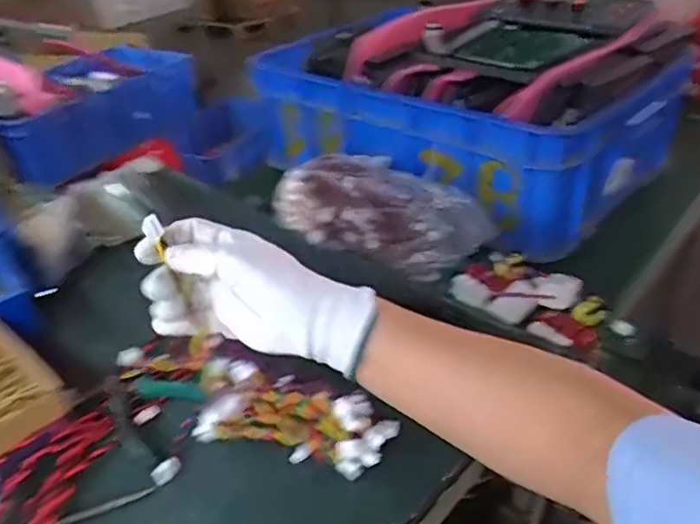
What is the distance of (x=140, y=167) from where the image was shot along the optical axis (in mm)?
1057

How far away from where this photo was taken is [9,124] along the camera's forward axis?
5.796 feet

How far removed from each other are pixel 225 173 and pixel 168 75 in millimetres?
720

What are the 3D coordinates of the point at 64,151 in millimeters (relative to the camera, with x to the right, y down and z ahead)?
(-919, -354, 2018)

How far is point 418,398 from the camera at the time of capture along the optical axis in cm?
40.3

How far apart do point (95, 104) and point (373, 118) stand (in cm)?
134.2

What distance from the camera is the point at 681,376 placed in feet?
3.71

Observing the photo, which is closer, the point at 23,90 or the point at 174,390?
the point at 174,390

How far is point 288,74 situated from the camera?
1.05m

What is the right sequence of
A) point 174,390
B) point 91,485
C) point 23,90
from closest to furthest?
point 91,485 → point 174,390 → point 23,90

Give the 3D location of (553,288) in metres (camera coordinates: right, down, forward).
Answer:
(0.242, 0.031, 0.732)

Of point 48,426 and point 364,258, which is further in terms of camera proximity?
point 364,258

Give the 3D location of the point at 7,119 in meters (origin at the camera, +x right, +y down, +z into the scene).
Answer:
(-0.952, -0.396, 1.749)

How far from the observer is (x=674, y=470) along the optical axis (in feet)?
0.94

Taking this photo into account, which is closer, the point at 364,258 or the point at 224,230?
the point at 224,230

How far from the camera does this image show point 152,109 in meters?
2.02

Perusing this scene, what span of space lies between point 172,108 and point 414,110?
1.37m

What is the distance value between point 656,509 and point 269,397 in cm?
35.9

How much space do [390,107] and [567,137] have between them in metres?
0.29

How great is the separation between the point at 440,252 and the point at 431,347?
15.63 inches

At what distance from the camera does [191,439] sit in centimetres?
55.7

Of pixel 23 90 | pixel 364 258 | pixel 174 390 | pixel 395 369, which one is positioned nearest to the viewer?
pixel 395 369

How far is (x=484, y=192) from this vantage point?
0.88 meters
